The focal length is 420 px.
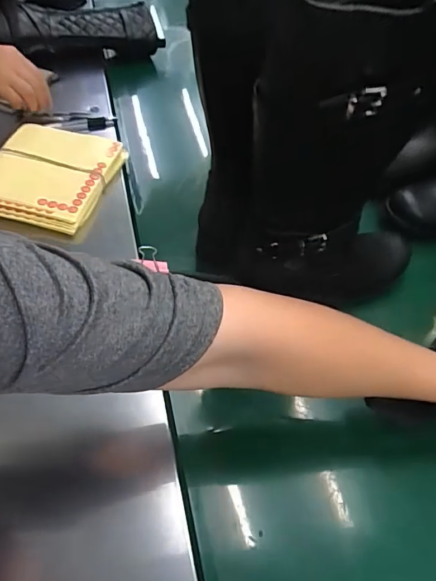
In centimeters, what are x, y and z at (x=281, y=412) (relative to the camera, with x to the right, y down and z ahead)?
(7.3, 14.8, 47.6)

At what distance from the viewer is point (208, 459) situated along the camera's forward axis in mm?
479

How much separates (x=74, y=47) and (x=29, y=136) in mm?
337

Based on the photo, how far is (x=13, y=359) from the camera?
0.205 m

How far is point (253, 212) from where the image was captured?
1.682 feet

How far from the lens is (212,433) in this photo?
1.568ft

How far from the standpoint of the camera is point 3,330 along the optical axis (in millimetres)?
195

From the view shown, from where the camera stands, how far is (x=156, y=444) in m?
0.466

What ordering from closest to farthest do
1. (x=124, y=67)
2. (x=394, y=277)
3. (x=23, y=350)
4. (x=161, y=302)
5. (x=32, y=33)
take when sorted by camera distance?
(x=23, y=350), (x=161, y=302), (x=394, y=277), (x=32, y=33), (x=124, y=67)

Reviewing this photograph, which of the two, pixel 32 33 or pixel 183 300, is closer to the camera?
pixel 183 300

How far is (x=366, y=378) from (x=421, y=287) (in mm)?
313

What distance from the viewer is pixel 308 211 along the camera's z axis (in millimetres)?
513

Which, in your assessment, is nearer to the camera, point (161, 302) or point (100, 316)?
point (100, 316)

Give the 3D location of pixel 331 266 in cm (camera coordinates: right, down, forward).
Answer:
(12.5, -1.8, 49.3)

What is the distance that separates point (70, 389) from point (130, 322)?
0.061 metres

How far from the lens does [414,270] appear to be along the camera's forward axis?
59.3 cm

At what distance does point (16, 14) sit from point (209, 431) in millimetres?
787

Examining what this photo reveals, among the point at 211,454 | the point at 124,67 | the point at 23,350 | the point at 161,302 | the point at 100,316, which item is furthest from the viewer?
the point at 124,67

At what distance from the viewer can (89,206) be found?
583mm

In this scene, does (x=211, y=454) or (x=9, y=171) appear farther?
(x=9, y=171)

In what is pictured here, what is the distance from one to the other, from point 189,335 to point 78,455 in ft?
0.928

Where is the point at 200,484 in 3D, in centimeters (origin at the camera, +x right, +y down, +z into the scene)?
(-2.2, 25.1, 49.9)

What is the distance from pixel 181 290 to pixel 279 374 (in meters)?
0.104
